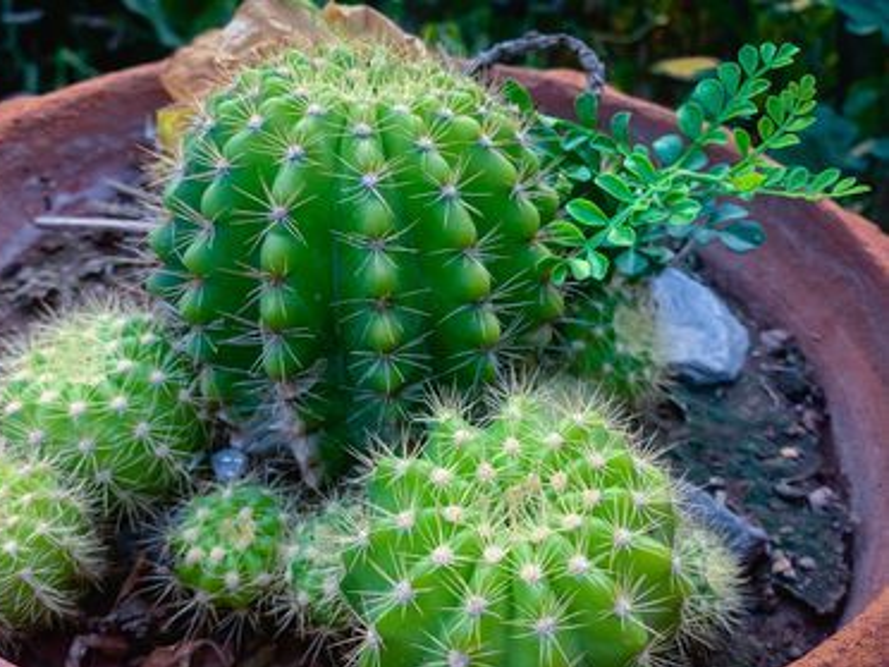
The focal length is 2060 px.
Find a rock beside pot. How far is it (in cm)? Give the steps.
Location: (696, 331)
Edges: (660, 273), (730, 381)
Apparent span = √((730 − 660)² + (381 − 273)²) = 129 px
Actual span ≈ 4.0 cm
Depth = focal length × actual span / apparent span = 2060 × 4.0 / 129 = 63.9 cm
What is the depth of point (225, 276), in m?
0.543
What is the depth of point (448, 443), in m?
0.518
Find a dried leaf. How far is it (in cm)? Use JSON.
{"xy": [175, 661], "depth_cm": 56.4}
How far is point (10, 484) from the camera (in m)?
0.561
